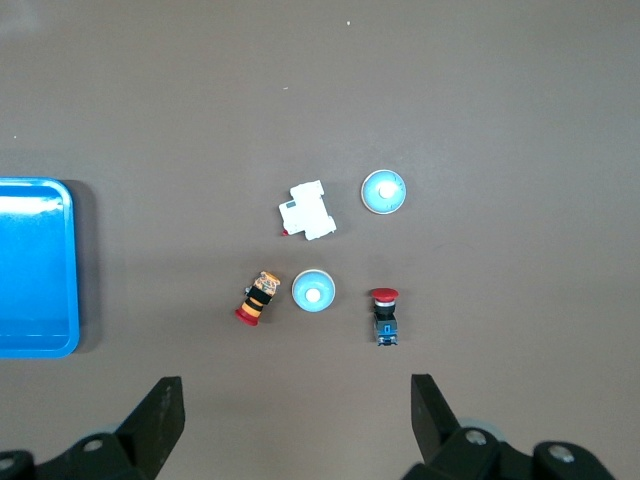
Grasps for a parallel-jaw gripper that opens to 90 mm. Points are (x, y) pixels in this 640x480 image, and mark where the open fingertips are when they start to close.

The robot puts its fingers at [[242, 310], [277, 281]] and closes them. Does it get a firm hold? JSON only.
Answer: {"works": false, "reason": "too_narrow"}

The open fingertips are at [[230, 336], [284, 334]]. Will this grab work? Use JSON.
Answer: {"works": false, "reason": "misses"}

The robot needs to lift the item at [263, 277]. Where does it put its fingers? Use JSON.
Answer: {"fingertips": [[241, 284], [276, 304]]}

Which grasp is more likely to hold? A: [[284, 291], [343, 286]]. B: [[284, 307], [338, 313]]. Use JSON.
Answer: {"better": "A", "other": "slips"}

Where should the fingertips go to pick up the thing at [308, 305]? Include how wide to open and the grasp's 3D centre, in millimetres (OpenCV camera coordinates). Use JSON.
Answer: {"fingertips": [[286, 286], [341, 292]], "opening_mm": 82, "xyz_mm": [-13, 71, 576]}

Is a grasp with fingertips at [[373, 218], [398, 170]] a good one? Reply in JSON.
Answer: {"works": true}

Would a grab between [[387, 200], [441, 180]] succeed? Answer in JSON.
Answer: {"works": false, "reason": "finger_hits_object"}

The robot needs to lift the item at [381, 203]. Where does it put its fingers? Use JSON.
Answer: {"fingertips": [[376, 163], [387, 219]]}

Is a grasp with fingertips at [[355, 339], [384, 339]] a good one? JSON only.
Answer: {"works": false, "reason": "finger_hits_object"}

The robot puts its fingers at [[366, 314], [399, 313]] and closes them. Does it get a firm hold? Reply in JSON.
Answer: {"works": true}

